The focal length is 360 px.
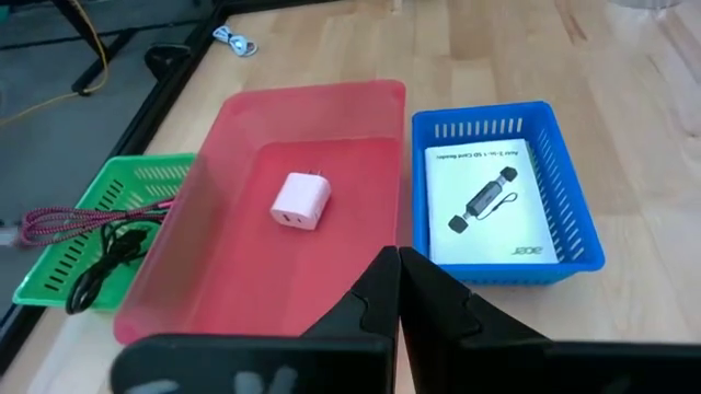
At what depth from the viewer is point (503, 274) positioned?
0.765ft

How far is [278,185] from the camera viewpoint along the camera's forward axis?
1.221 feet

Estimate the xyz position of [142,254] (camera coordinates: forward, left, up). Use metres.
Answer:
(0.330, 0.198, -0.050)

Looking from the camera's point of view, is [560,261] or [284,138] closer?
[560,261]

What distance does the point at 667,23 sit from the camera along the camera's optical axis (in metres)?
0.419

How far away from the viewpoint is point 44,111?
2259 mm

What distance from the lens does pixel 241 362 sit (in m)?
0.035

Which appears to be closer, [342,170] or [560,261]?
[560,261]

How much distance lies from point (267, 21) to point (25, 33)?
3.871m

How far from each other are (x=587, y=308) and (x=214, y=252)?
1.020 feet

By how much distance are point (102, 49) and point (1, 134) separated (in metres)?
0.843

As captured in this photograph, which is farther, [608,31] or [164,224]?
[608,31]

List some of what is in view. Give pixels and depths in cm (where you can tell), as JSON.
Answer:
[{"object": "dark red cord", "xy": [55, 223]}, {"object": "white printed card", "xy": [489, 203], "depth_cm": 27.6}]

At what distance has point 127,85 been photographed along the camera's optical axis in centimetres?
226.2

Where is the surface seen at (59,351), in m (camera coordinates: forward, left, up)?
(0.302, 0.253, -0.130)

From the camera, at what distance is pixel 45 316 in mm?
325

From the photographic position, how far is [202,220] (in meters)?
0.322

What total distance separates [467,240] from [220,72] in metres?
0.448
